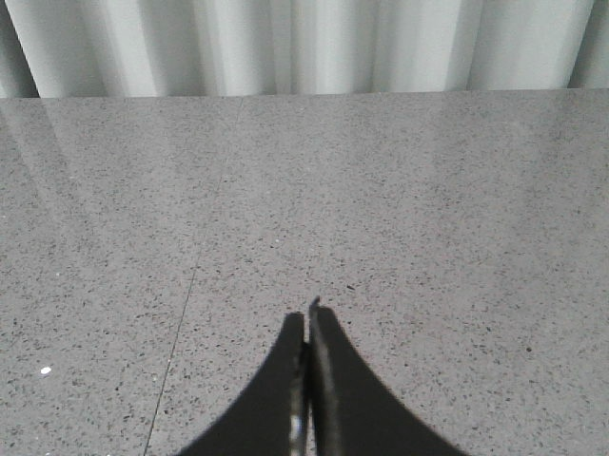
| measured distance pixel (186, 207) to pixel (55, 165) (inches) | 6.9 |
| farther of pixel (186, 207) and pixel (124, 51) | pixel (124, 51) |
| distance between pixel (56, 90) and pixel (285, 304) (inches) | 19.5 |
